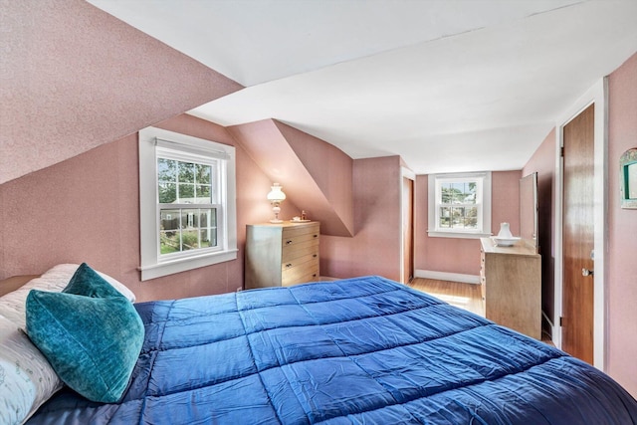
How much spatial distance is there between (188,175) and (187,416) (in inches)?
93.9

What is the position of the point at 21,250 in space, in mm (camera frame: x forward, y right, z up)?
(1603, -1747, -222)

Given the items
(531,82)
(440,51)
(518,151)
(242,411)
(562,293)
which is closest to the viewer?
(242,411)

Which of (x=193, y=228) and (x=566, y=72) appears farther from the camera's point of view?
(x=193, y=228)

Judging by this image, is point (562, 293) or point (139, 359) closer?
point (139, 359)

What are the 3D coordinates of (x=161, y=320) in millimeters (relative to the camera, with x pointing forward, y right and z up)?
(1410, -811, -561)

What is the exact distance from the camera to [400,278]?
4.01 m

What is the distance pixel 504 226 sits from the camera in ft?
9.99

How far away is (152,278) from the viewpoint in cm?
233

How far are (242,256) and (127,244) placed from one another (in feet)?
4.30

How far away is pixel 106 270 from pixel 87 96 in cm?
140

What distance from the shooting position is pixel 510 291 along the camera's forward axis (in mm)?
2566

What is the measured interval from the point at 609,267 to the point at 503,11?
157cm

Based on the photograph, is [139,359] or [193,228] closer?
[139,359]

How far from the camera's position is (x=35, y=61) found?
91 cm

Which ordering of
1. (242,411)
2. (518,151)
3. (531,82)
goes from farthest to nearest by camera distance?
1. (518,151)
2. (531,82)
3. (242,411)

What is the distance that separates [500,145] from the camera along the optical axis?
3.21 m

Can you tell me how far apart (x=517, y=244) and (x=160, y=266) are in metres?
3.71

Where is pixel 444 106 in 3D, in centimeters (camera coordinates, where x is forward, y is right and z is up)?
(223, 103, 87)

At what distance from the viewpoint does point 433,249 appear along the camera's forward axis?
15.8 ft

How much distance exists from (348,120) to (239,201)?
5.13 feet

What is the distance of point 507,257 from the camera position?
2580 millimetres

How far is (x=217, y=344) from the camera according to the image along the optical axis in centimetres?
119
